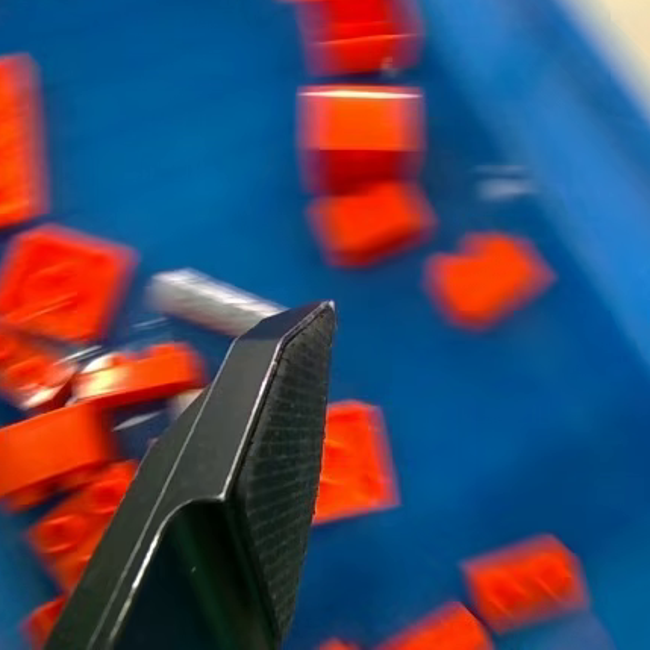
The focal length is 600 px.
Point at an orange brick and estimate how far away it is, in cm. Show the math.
Location: (529, 582)
Opposite edges: (474, 598), (581, 567)
Size in pixels = √((581 − 474)² + (598 − 567)²) = 111 px
Physical size ≈ 3.0 cm
Depth = focal length × physical size / size in pixels = 600 × 3.0 / 111 = 16.2 cm
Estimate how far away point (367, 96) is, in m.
0.199
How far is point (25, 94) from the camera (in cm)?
20.7
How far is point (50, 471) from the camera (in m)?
0.152
